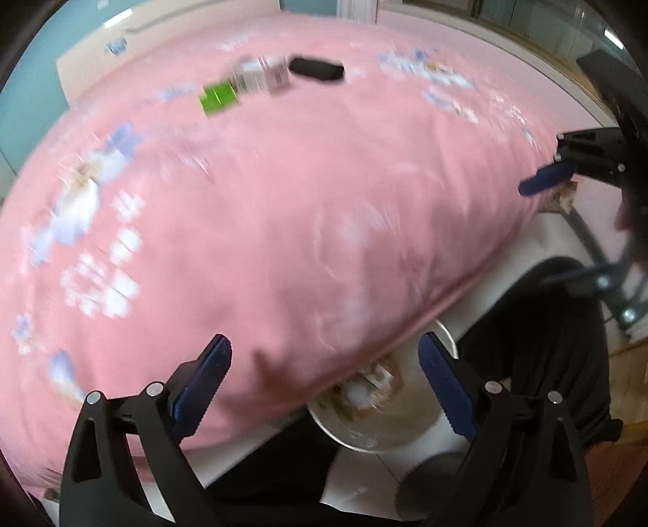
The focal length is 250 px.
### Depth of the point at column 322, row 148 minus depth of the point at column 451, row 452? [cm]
approximately -30.5 centimetres

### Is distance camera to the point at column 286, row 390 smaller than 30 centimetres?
yep

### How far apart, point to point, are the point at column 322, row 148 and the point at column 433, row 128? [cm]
approximately 13.1 centimetres

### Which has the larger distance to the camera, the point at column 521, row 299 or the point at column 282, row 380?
the point at column 521, row 299

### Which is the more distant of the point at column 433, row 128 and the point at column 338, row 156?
the point at column 433, row 128

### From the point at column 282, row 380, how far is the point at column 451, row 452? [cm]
approximately 66.9 centimetres

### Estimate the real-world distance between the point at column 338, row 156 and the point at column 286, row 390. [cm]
approximately 18.0 centimetres

